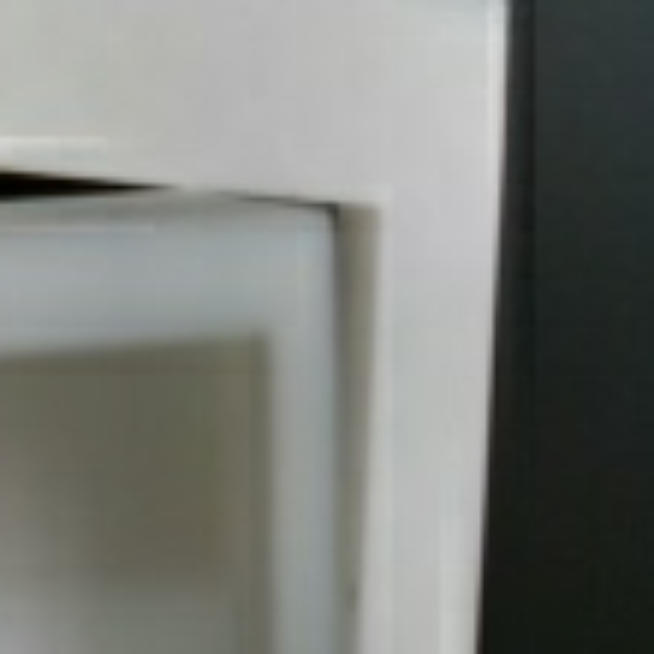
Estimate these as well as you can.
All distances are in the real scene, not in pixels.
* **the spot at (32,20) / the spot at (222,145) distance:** 1.2 in
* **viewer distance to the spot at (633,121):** 7.7 in
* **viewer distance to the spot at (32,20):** 5.5 in
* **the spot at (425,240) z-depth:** 6.2 in
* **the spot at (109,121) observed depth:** 5.7 in
